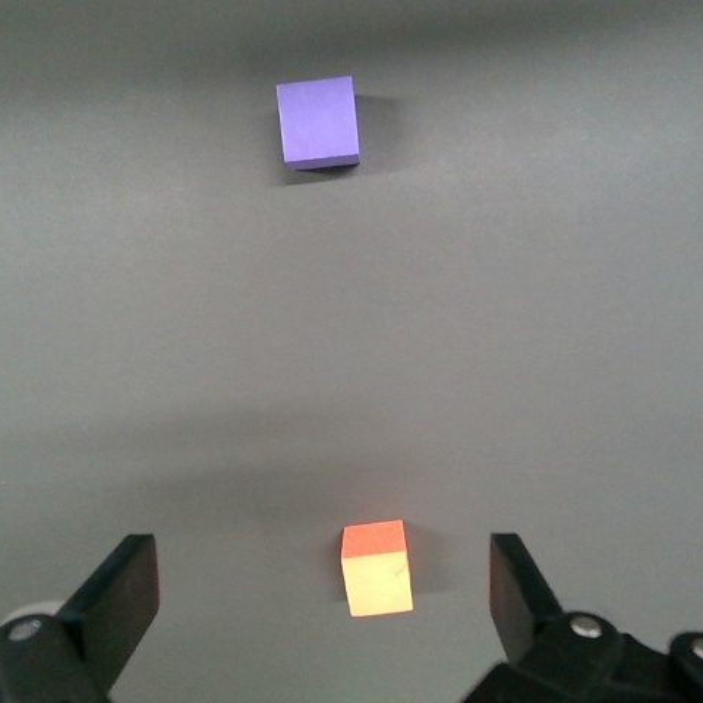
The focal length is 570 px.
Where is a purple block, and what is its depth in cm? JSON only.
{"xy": [318, 109], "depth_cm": 44.5}
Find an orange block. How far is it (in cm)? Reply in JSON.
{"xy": [377, 571], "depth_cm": 53.3}
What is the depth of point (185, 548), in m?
0.59
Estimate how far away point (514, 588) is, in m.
0.12
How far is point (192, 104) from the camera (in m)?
0.50
